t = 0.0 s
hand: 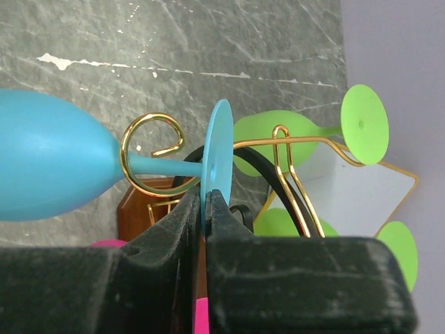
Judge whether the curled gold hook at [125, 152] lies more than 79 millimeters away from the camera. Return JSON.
{"answer": true}
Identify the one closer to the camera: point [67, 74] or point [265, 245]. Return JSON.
{"answer": "point [265, 245]"}
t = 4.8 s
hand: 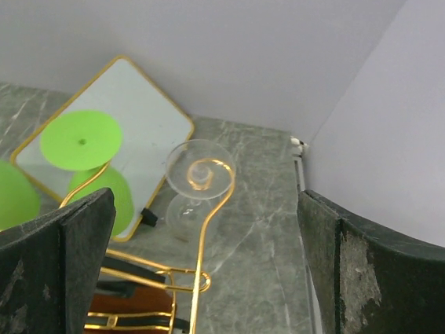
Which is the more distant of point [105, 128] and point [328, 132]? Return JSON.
{"answer": "point [328, 132]"}
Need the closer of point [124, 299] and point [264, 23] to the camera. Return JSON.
{"answer": "point [124, 299]"}
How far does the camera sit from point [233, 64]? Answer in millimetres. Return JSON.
{"answer_mm": 597}
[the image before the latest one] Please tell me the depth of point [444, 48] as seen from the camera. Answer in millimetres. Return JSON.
{"answer_mm": 525}
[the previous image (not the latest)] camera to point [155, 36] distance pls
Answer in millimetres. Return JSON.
{"answer_mm": 453}
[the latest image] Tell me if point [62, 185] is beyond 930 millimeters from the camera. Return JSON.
{"answer": false}
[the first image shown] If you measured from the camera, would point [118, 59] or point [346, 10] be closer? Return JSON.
{"answer": "point [118, 59]"}
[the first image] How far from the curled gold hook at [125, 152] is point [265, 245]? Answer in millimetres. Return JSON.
{"answer_mm": 140}
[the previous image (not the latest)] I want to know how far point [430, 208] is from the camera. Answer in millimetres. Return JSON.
{"answer_mm": 561}
